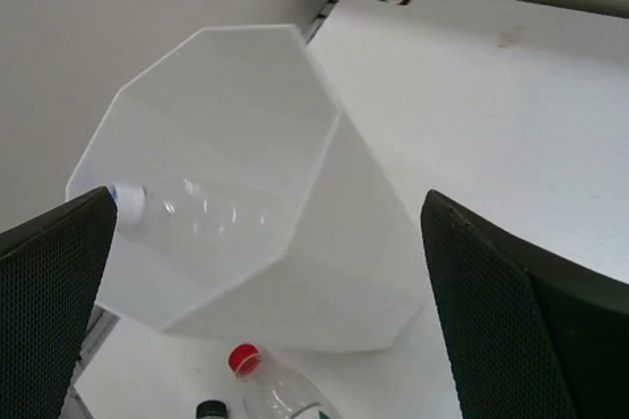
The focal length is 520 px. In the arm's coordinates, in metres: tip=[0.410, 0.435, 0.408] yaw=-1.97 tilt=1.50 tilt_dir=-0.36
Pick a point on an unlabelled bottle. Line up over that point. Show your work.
Unlabelled bottle: at (186, 211)
Going straight down, the gripper lands at: (513, 392)
Gap right in the image: about -0.210 m
Gap up in the image: about 0.135 m
Image right, in the arm's axes = (cos(yaw), sin(yaw)) = (cos(-1.97), sin(-1.97)) = (-0.389, -0.921)
Image up, in the arm's axes = (-sin(yaw), cos(yaw)) = (0.921, -0.389)
Move = gap right * image right + gap up * image up = -0.210 * (-0.389, -0.921) + 0.135 * (0.921, -0.389) = (0.206, 0.141) m
New position = tip + move = (0.410, 0.435) + (0.206, 0.141) = (0.616, 0.576) m
Length of the move = sqrt(0.206^2 + 0.141^2) = 0.250 m
Already lined up (within 0.02 m)? 0.250 >= 0.02, so no
